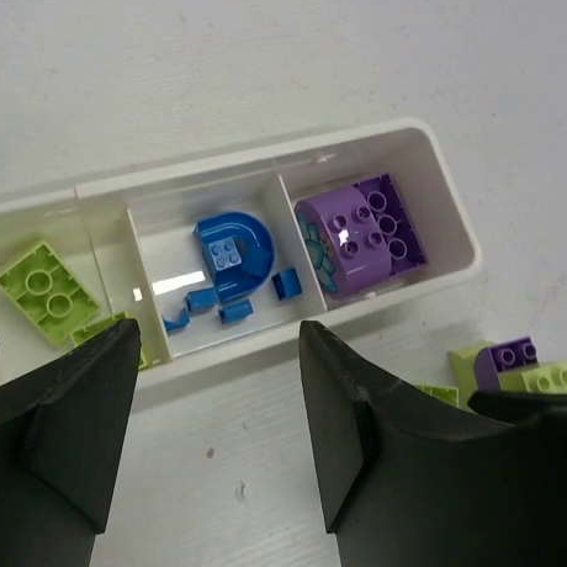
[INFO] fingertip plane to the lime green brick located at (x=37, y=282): 73 mm
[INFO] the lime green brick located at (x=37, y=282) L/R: left
